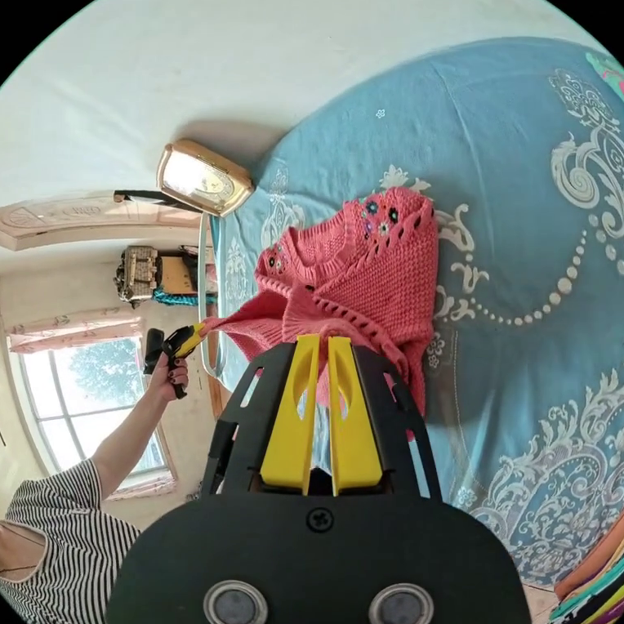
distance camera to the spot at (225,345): 95.8 cm
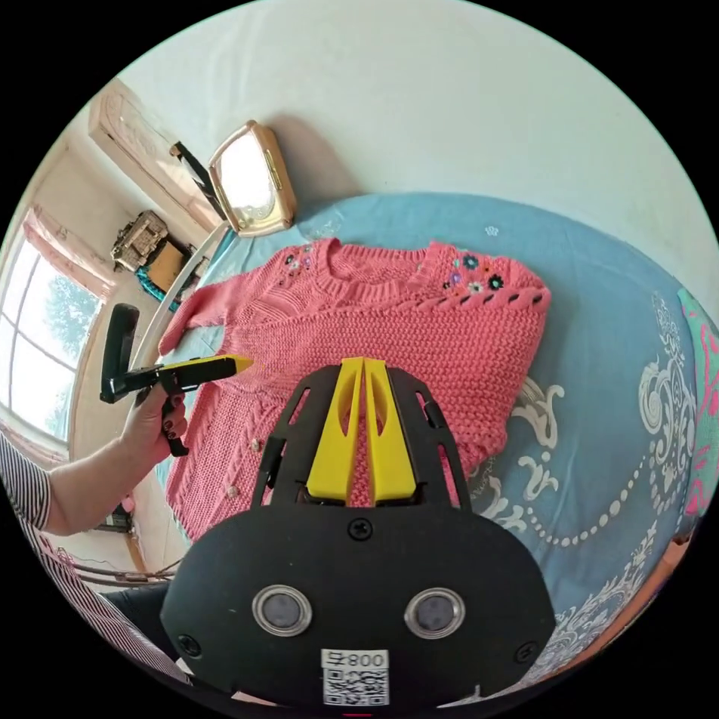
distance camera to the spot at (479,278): 22.5 cm
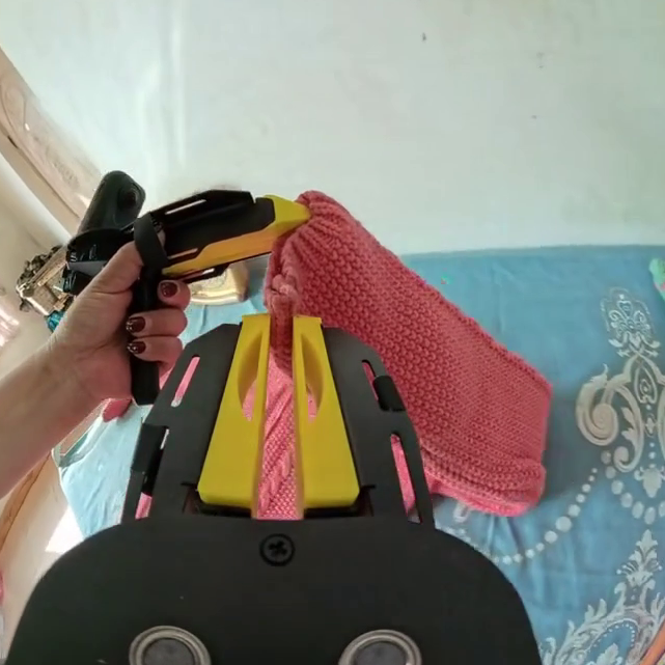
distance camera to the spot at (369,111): 40.4 cm
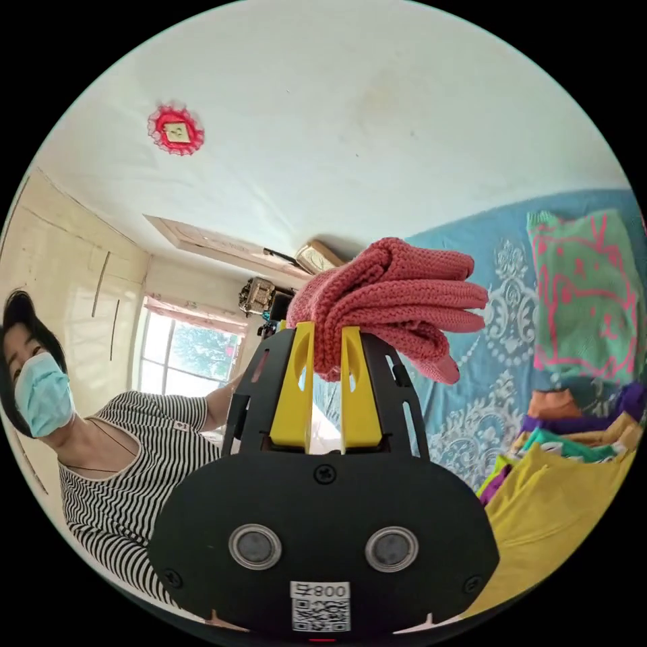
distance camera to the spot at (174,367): 299.9 cm
